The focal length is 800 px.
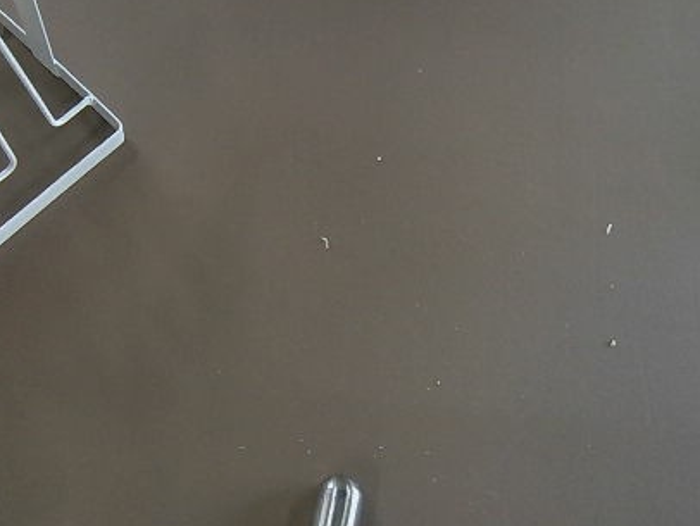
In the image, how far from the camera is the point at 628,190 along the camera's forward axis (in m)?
0.507

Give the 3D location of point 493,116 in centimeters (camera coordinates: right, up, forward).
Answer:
(8.9, 9.1, 50.5)

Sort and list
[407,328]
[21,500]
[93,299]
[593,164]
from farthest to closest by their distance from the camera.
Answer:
[593,164], [407,328], [93,299], [21,500]

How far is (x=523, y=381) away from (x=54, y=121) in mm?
297

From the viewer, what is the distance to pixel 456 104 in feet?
1.647

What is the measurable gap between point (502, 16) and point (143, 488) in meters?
0.365

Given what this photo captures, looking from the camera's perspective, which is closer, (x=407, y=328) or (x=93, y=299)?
(x=93, y=299)

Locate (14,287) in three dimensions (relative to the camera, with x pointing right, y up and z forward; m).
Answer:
(-0.178, -0.013, 0.418)

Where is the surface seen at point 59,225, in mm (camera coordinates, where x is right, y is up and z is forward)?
(-159, 21, 432)

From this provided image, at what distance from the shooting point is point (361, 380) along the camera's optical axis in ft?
1.442

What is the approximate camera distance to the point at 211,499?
0.406m

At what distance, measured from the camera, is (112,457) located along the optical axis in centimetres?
40.3

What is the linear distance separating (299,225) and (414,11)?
166 millimetres

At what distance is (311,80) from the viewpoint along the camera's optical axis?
488mm

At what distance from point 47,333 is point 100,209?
0.074 metres

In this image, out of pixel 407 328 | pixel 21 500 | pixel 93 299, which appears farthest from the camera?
pixel 407 328

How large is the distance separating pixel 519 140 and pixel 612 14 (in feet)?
0.400

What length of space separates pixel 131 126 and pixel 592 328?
0.292 meters

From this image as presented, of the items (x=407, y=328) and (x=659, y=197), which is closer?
(x=407, y=328)

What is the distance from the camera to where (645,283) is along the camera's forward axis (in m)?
0.490

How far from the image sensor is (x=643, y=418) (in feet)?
1.525

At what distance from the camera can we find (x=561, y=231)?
49.0 cm

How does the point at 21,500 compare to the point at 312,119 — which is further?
the point at 312,119
